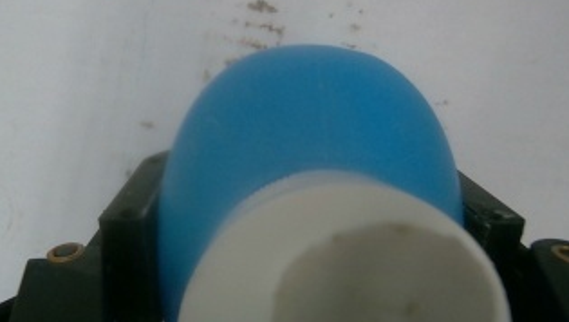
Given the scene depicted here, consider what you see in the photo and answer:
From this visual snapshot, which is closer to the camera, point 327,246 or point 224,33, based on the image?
point 327,246

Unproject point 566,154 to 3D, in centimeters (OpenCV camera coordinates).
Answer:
(16.7, -0.4, 24.6)

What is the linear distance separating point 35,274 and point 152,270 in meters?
0.021

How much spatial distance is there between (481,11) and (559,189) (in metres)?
0.116

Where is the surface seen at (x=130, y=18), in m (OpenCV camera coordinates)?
(-0.088, -0.081, 0.217)

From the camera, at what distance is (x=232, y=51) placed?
22.4 cm

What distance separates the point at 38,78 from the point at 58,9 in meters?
0.041

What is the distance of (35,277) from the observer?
0.213 ft

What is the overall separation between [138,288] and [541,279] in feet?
0.250

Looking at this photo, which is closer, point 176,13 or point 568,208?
point 176,13

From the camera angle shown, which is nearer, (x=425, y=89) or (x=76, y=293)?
(x=76, y=293)

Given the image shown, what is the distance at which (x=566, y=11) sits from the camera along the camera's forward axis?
0.236 metres

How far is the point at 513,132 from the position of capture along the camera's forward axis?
242 millimetres

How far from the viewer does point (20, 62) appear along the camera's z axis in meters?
0.214

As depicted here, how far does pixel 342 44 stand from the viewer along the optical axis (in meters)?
0.228

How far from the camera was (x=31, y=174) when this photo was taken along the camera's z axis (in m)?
0.222

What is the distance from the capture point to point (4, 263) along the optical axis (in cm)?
22.7
